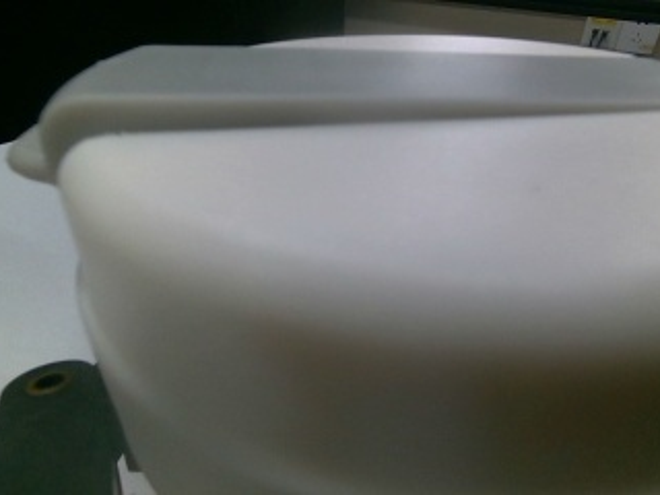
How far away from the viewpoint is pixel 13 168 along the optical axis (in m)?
0.372

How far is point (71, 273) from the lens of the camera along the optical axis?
26.5cm

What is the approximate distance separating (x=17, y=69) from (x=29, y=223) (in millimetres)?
546

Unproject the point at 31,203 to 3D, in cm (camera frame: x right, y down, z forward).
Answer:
(-21.2, -3.2, 33.3)

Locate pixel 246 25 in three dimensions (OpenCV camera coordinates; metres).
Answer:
(-0.183, -0.492, 1.004)

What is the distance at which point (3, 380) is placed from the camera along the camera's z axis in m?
0.203

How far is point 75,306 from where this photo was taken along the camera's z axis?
0.241m

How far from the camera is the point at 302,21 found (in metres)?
1.115

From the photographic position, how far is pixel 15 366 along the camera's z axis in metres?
0.209

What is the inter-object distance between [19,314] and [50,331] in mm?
25

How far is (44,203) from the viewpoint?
1.092ft

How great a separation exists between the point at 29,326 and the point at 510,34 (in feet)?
4.435

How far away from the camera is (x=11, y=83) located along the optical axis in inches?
27.78

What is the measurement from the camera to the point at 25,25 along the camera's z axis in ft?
2.294

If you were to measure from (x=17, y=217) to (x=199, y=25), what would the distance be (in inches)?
29.06

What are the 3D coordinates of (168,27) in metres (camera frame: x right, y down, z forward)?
(-0.306, -0.418, 0.870)
